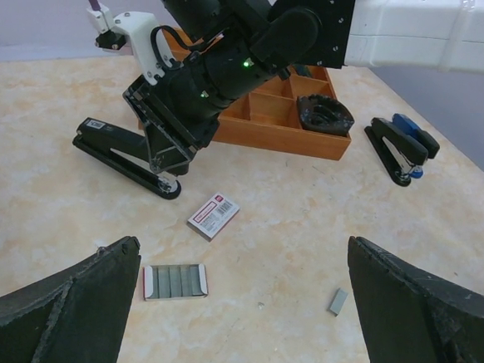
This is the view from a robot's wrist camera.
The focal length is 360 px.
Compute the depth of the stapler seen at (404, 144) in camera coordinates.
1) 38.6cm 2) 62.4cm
2
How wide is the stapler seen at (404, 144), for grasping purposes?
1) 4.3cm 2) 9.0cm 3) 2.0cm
2
